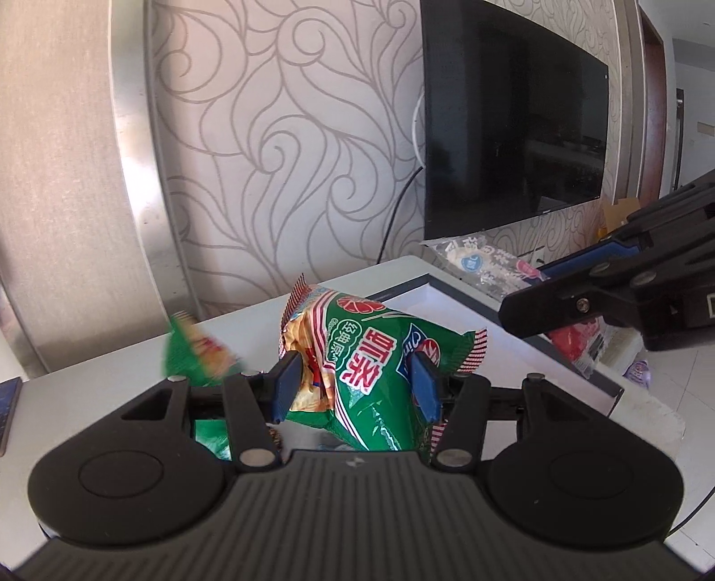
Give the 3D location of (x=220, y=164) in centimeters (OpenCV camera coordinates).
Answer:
(-22.0, -18.9, 48.2)

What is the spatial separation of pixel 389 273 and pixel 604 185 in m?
1.333

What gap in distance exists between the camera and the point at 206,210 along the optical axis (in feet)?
1.652

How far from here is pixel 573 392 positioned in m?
0.282

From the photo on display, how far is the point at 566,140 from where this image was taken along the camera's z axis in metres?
0.764

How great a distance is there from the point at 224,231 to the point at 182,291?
0.127 m

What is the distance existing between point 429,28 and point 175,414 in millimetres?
628

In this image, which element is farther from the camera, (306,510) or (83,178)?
(83,178)

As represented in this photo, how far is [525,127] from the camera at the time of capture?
0.658 m

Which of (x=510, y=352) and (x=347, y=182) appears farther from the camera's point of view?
(x=347, y=182)

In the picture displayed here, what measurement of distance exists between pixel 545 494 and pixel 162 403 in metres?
0.096

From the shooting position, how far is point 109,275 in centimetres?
40.9

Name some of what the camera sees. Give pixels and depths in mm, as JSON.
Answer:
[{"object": "TV", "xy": [510, 130], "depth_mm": 638}, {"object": "box", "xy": [447, 308], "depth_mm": 434}, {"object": "green chip bag", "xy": [370, 352], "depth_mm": 148}]

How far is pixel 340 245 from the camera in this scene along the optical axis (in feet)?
2.155

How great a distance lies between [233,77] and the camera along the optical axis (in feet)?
1.403

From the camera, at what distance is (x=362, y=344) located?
0.150 m

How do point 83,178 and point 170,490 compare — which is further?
point 83,178

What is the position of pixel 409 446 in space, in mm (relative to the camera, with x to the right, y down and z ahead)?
(23, 72, 132)
